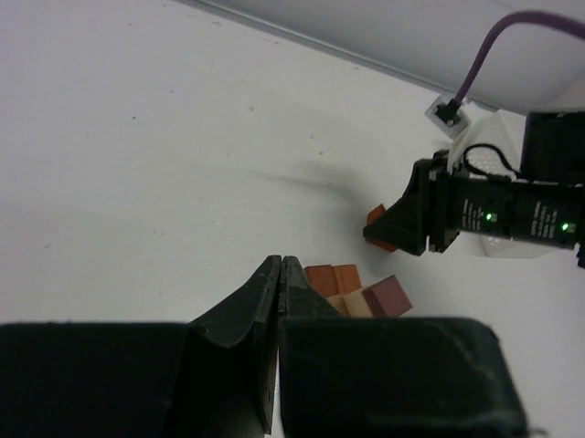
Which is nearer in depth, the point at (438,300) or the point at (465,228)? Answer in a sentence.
Depth-wise, of the point at (438,300) and the point at (465,228), the nearer is the point at (465,228).
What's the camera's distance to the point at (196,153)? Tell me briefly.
The depth of the point at (196,153) is 38.8 cm.
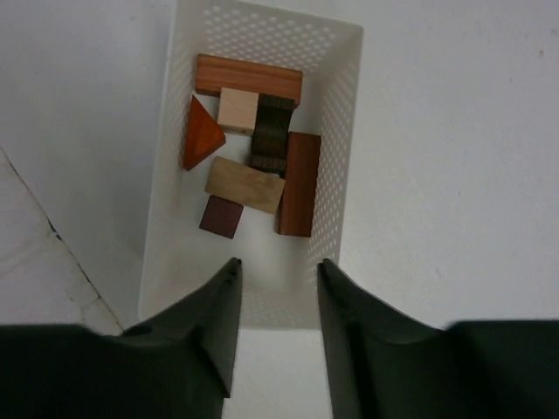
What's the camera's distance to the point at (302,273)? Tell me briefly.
The depth of the point at (302,273) is 30.6 cm.
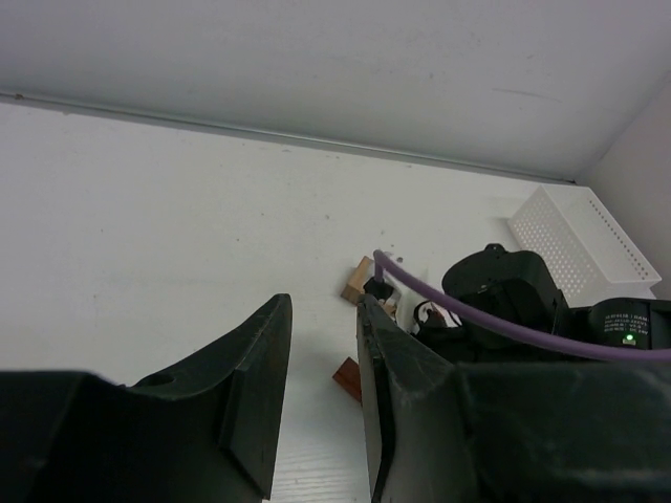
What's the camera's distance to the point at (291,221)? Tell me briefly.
The depth of the point at (291,221) is 58.8 cm.
